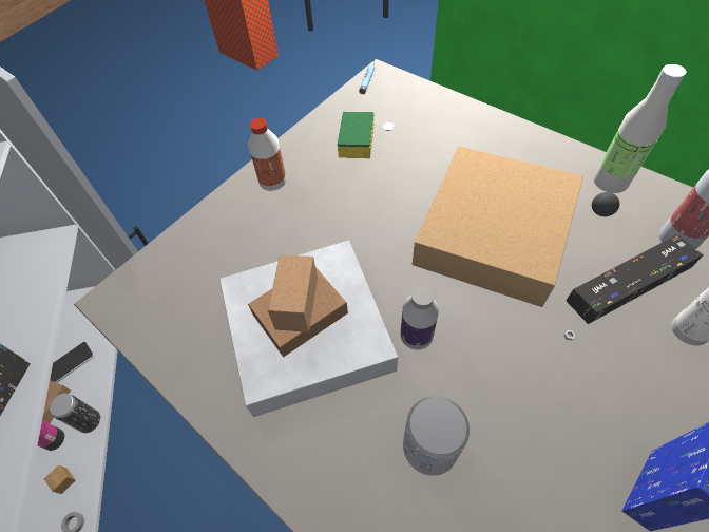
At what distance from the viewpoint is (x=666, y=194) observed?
35.76 inches

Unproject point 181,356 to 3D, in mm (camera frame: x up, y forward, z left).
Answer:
(-147, 762, 282)

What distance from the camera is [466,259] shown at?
0.768m

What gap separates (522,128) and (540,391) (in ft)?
1.850

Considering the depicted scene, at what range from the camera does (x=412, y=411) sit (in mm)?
595

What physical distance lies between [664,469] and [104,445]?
1.276 m

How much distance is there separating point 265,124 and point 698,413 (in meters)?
0.791

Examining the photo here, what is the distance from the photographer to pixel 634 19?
105.1 centimetres

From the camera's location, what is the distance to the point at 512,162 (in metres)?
0.878

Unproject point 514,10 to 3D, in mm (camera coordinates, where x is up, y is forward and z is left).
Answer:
(618, 1193, -383)

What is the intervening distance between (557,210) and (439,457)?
46.1 cm

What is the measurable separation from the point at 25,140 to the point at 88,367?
759mm

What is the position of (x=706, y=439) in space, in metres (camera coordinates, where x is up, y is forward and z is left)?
(-0.182, 0.532, -0.367)

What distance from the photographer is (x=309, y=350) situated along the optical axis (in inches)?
27.65

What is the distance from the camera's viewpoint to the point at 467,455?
66.8 centimetres

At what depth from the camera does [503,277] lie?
767mm

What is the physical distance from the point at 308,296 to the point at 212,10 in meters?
1.969

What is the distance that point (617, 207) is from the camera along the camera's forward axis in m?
0.858
